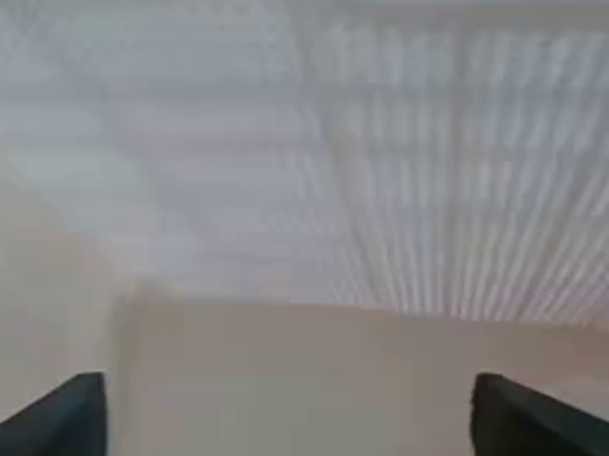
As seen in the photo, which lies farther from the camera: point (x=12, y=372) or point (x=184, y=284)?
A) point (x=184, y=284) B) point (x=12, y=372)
A
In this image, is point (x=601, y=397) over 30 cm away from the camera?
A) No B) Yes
A
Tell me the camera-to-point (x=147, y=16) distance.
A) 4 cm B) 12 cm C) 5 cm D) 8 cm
B
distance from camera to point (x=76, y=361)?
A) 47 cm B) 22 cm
B
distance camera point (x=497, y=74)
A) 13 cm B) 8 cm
A
